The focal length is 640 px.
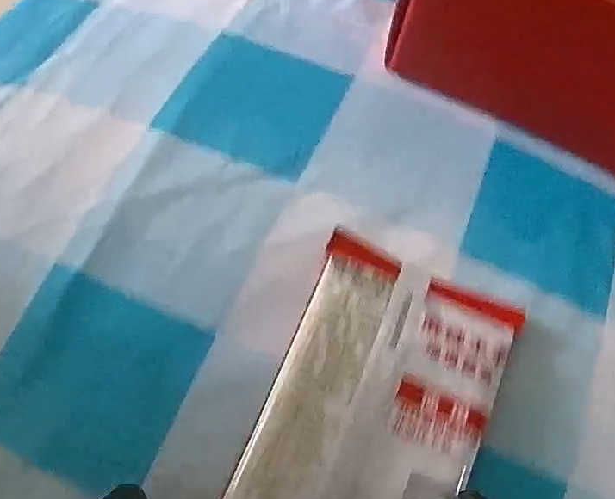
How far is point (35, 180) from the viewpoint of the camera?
0.659 feet

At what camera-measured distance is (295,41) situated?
0.804 ft

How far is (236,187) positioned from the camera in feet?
0.676

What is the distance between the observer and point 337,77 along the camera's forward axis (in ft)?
0.777

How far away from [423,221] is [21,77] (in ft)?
0.519

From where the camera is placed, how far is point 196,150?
0.697ft

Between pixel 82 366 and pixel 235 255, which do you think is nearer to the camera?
pixel 82 366

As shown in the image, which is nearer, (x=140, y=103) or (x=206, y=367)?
(x=206, y=367)

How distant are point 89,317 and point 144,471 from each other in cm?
4.8

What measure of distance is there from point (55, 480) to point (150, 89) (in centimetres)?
13.8

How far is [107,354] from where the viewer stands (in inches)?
6.84

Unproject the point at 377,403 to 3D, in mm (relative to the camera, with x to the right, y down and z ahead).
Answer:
(20, 42, 175)

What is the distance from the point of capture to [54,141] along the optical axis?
0.210 metres

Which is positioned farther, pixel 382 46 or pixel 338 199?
pixel 382 46

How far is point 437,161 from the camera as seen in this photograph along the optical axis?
0.727ft

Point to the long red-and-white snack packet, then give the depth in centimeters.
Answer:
[354, 461], 16.6 centimeters

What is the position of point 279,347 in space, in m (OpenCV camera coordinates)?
(-0.008, 0.027, 0.181)

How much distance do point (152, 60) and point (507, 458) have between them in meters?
0.186
